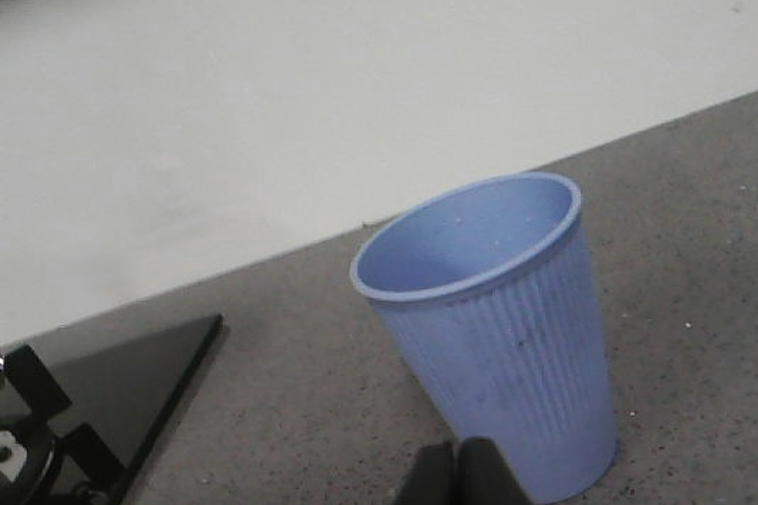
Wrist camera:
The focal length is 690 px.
(1) Teleop here, how wide is the light-blue ribbed cup so I can set the jaws? Answer in a sentence.
Solution: I'd put it at 6.7 centimetres.
(2) Report the longest visible dimension of the light-blue ribbed cup. Tell me briefly.
Solution: Best guess, 11.9 centimetres.
